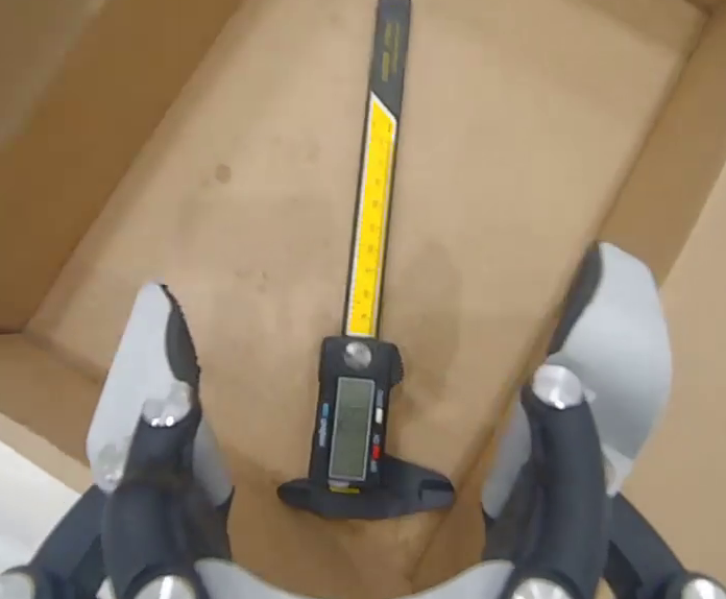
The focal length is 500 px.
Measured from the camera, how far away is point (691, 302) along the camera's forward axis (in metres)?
0.160

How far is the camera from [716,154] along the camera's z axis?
17.2 cm

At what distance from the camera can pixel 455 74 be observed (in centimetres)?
22.9

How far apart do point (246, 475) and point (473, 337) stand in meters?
0.113

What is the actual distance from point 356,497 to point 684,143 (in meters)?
0.197

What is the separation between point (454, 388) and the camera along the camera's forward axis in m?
0.220

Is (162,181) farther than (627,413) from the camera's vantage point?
Yes

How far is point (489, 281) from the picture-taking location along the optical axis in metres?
0.223

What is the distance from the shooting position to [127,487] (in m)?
0.076

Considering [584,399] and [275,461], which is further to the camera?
[275,461]

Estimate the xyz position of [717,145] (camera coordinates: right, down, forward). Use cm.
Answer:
(12.8, -5.5, 17.3)

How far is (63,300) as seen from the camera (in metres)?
0.220

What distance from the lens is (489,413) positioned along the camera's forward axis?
0.219m

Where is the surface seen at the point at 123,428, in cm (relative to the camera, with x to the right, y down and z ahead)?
(-4.2, 2.2, 8.7)

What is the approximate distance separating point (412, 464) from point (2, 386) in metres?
0.156

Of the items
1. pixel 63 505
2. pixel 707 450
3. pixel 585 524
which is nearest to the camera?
pixel 585 524
